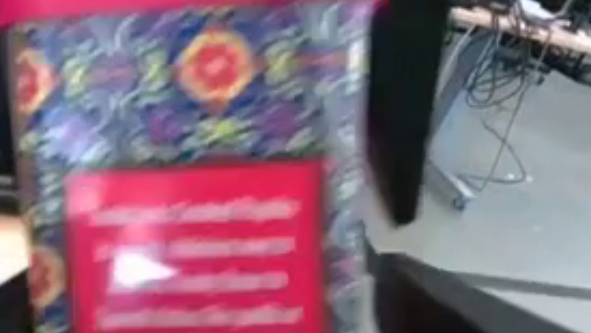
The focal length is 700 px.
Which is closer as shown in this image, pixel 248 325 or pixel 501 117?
pixel 248 325

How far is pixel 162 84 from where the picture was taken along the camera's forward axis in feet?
0.242

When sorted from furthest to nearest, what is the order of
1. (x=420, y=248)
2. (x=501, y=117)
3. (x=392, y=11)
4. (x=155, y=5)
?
(x=501, y=117) → (x=420, y=248) → (x=392, y=11) → (x=155, y=5)

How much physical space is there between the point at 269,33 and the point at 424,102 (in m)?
0.035

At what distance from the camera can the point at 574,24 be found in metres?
2.902

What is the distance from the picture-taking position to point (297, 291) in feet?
0.252

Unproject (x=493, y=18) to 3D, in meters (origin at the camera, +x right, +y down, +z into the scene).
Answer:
(0.660, -0.513, 2.578)

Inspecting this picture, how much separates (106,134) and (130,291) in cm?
1.8

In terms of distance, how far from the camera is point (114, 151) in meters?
0.074

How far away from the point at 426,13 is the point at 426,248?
2578 millimetres

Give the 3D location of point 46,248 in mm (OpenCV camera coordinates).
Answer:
(-28, 9, 76)

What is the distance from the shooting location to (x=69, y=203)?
75 millimetres

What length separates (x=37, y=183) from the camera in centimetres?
7.5

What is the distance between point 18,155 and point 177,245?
0.022 metres

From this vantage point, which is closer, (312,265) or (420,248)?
(312,265)

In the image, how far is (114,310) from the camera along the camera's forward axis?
0.076 metres

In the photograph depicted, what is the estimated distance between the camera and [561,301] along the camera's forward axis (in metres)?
2.673

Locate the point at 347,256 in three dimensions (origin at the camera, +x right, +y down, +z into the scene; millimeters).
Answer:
(5, 10, 78)

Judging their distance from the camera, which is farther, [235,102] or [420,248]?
[420,248]

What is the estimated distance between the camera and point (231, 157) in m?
0.075

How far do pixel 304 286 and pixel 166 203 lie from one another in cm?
1.7

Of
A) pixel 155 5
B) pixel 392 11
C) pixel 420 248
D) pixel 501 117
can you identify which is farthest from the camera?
pixel 501 117

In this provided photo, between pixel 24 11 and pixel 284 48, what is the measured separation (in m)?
0.029
